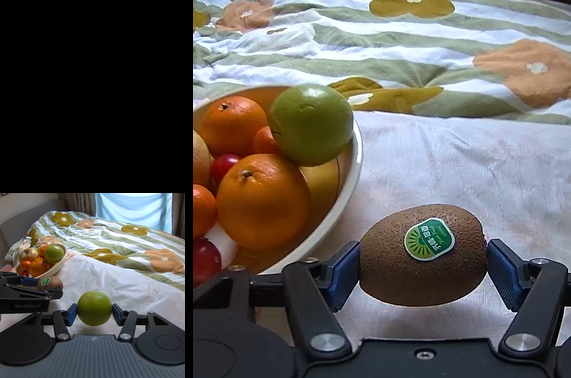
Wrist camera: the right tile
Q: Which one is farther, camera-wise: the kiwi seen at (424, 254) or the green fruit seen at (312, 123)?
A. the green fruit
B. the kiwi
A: A
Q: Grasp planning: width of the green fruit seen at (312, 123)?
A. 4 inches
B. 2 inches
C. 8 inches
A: B
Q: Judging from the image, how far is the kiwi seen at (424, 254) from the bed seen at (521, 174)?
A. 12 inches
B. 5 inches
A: B
